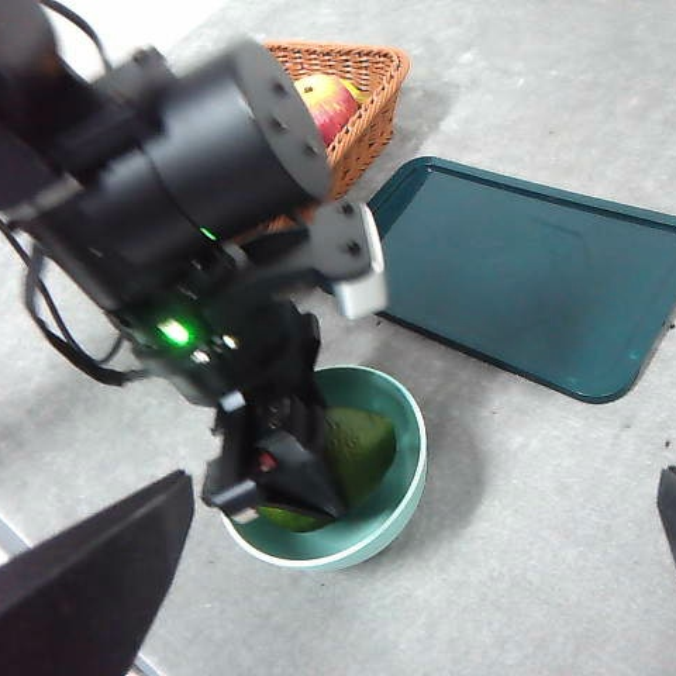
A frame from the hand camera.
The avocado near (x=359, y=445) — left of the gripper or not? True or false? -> true
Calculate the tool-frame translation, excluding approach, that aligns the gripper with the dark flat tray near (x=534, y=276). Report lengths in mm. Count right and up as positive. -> [79, -54]
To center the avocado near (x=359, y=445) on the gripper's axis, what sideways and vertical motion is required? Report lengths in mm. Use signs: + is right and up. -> [-36, -106]
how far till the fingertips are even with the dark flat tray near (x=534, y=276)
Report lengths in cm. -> 34.0
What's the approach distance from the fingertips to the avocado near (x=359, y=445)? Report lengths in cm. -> 19.2
